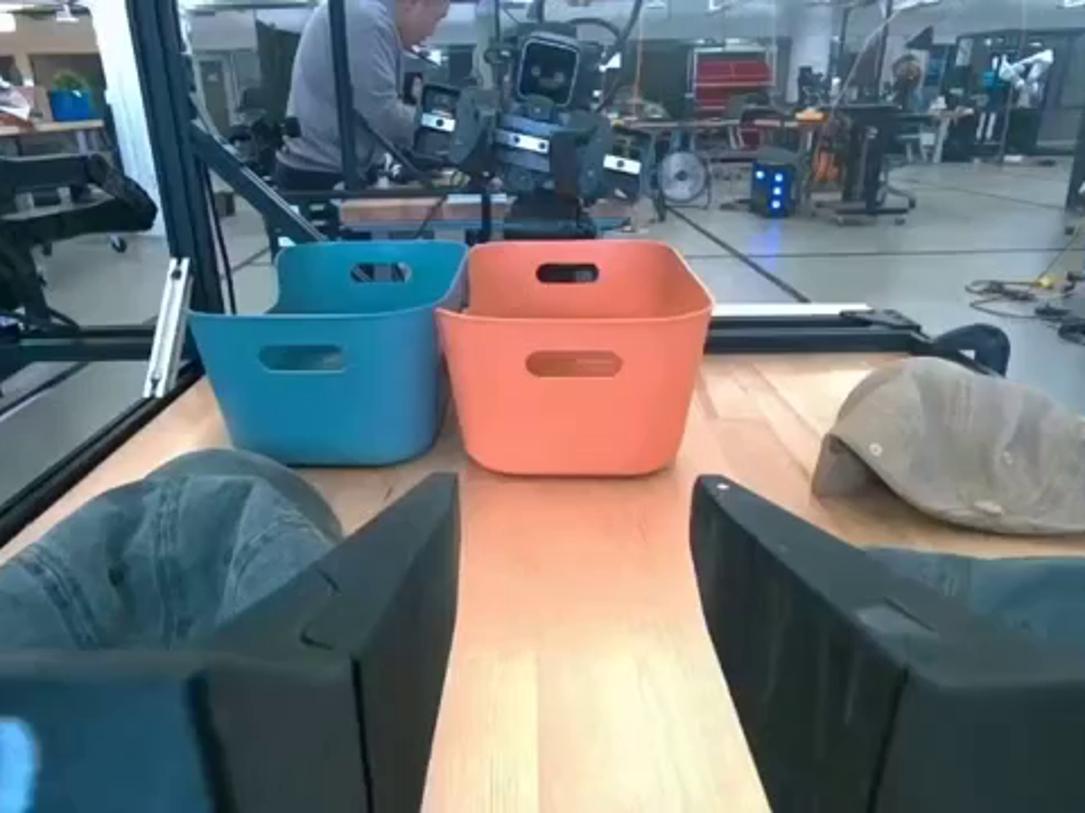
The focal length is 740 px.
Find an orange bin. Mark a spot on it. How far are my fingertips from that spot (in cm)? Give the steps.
Where the fingertips would meet: at (573, 529), depth ≈ 10.9 cm
Orange bin: at (573, 357), depth ≈ 45.0 cm
Ahead = object depth - fingertip depth = 45.0 - 10.9 = 34.1 cm
Right of the fingertips ≈ 3.3 cm
Down from the fingertips ≈ -4.6 cm
Straight-line distance = sqrt(ahead^2 + right^2 + down^2) = sqrt(34.1^2 + 3.3^2 + (-4.6)^2) = 34.6 cm
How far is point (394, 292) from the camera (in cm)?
73.3
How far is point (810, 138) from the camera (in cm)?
452.4
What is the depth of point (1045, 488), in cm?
44.4
